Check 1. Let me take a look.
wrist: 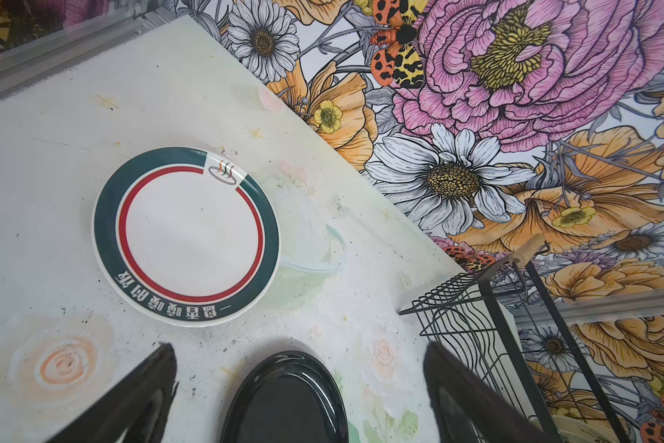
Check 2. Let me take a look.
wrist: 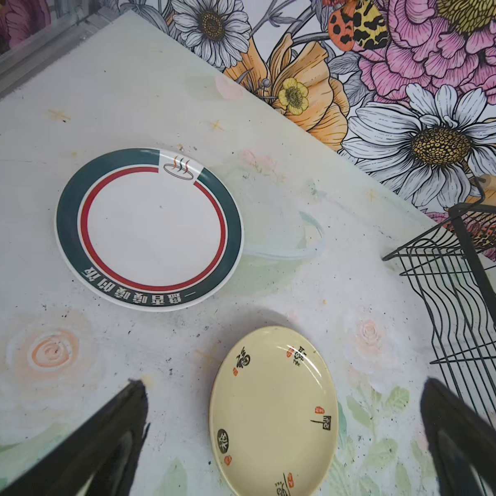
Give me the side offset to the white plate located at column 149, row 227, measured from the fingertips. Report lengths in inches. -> 6 in to the left
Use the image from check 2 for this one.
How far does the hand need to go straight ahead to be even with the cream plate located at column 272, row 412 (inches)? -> 5 in
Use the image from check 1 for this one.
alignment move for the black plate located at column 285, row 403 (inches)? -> 1 in to the left; 8 in down
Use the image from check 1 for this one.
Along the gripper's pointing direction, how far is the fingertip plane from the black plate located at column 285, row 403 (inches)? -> 4 in
